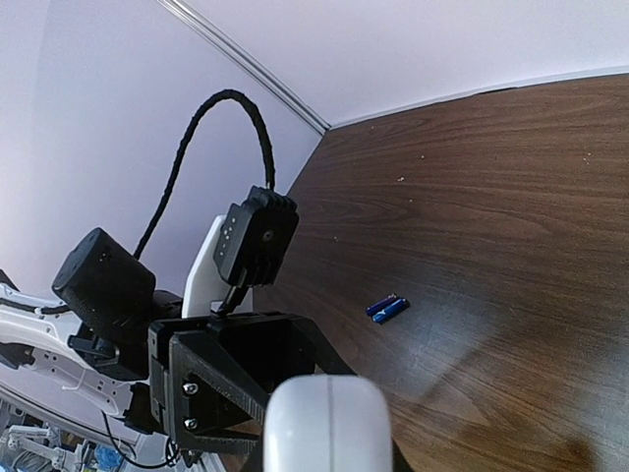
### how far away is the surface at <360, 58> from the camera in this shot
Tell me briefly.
Roughly 582 mm from the viewpoint.

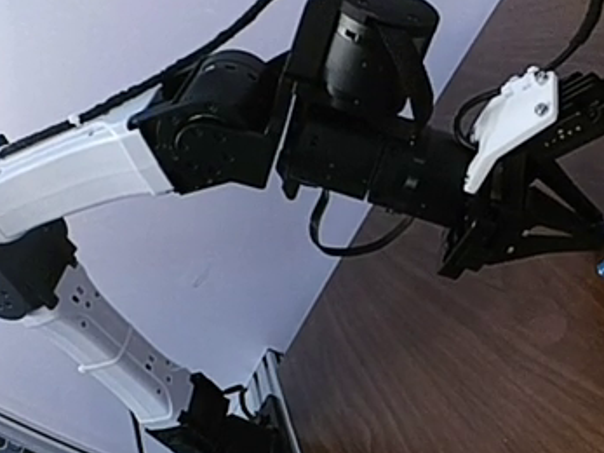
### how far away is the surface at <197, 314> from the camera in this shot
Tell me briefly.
Roughly 825 mm from the viewpoint.

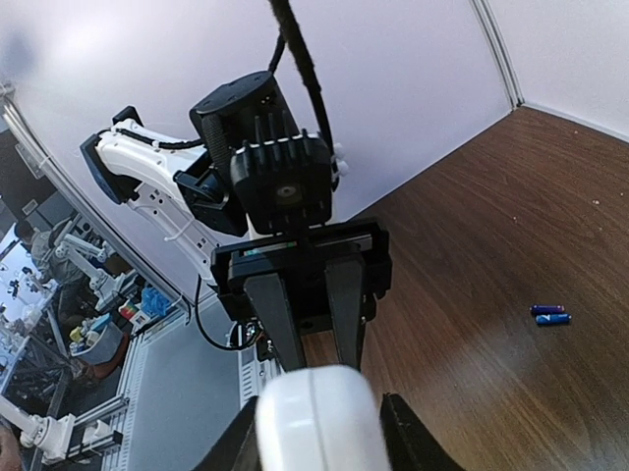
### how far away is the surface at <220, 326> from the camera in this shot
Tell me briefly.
Roughly 691 mm from the viewpoint.

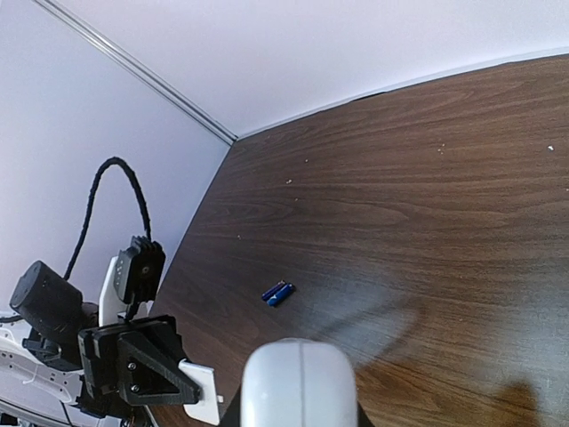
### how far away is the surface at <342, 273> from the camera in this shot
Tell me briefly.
Roughly 350 mm from the viewpoint.

